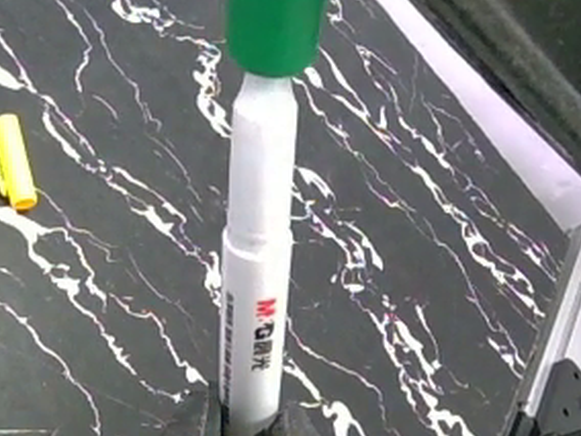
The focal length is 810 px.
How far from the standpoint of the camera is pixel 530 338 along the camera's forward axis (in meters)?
0.565

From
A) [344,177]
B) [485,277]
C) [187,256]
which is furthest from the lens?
[485,277]

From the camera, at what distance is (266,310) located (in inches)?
4.59

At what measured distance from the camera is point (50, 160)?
0.369 m

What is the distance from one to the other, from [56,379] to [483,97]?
468mm

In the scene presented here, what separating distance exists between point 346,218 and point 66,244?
0.194 m

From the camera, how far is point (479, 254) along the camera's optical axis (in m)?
0.574

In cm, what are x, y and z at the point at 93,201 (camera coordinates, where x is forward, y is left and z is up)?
(37.3, 9.2, 0.7)

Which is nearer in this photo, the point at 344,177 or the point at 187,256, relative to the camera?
the point at 187,256

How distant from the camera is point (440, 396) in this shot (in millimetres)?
471

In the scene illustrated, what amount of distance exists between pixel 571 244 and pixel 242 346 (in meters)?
0.627

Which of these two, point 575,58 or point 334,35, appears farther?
point 334,35

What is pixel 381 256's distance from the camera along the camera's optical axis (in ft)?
1.632

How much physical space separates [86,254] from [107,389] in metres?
0.063

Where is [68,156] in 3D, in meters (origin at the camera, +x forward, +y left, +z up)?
(0.377, 0.104, 0.028)

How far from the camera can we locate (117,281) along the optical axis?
1.183 feet

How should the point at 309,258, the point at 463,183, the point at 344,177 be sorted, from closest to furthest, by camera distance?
the point at 309,258 → the point at 344,177 → the point at 463,183

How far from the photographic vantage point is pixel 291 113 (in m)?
0.100

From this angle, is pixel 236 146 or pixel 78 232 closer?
pixel 236 146

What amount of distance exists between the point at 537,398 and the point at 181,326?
0.279 meters

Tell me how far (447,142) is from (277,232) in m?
0.524

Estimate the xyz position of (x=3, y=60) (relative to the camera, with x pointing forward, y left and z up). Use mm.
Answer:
(380, 134, 73)

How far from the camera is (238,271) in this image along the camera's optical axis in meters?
0.113
